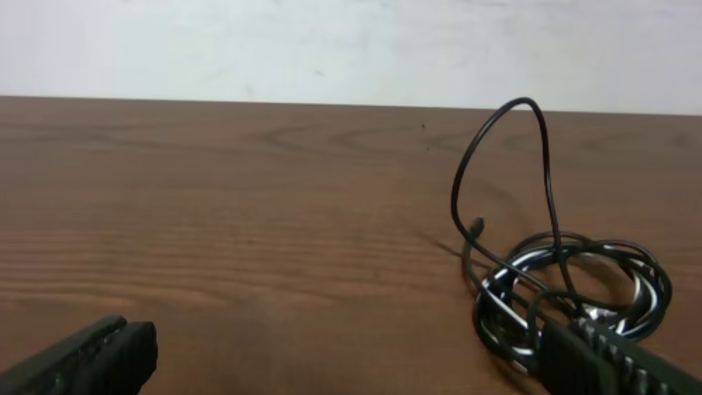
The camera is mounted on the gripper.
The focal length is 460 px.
What's the distance from my viewpoint to the white wall at (x=348, y=16) (cm)? Answer in JSON.
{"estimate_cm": 55.3}
Estimate the extra distance from the camera to the surface at (x=657, y=136) compared with the surface at (x=632, y=357). I need it in cm. Answer in JSON.
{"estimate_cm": 51.8}
Guess how far the surface at (x=337, y=359) is from the lens. I need it in cm. Answer in JSON.
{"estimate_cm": 28.7}
Please tell me the depth of the surface at (x=694, y=11) as seen from the camera. I need it in cm. Answer in JSON.
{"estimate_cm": 58.7}
Depth to the surface at (x=395, y=71), please. I need it in cm. Answer in JSON.
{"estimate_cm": 59.6}
